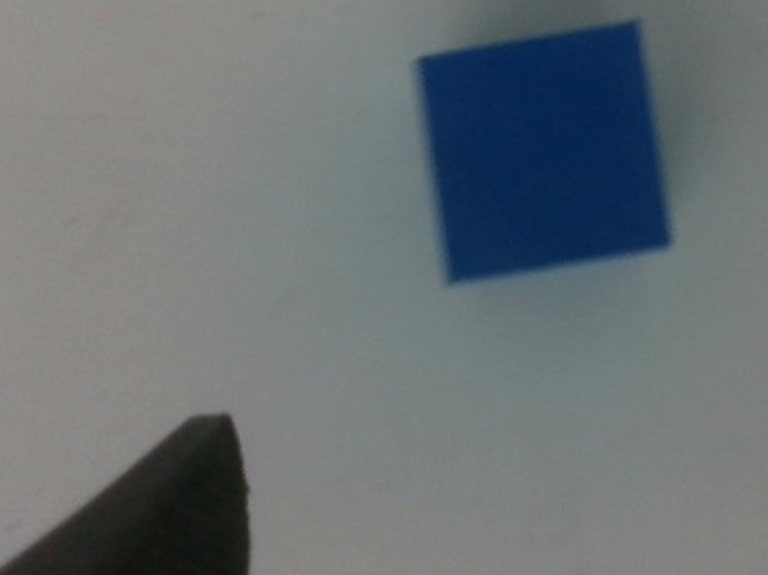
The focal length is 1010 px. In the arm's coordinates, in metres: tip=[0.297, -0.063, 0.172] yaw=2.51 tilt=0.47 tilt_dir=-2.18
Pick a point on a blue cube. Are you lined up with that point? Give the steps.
Blue cube: pixel (536, 101)
Spot straight below the gripper: (536, 383)
Offset right in the image ≈ 0.002 m
Offset up in the image ≈ 0.060 m
Image right, in the arm's axes = (cos(yaw), sin(yaw)) = (cos(2.51), sin(2.51)) = (-0.807, 0.590)
Image up, in the arm's axes = (-sin(yaw), cos(yaw)) = (-0.590, -0.807)
Move = offset right × image right + offset up × image up = 0.002 × (-0.807, 0.590) + 0.060 × (-0.590, -0.807) = (-0.037, -0.047) m
New position = tip + move = (0.297, -0.063) + (-0.037, -0.047) = (0.260, -0.110) m
Length of the move = √((-0.037)² + (-0.047)²) = 0.060 m
Lined up (within 0.02 m)? 0.060 ≥ 0.02, so no
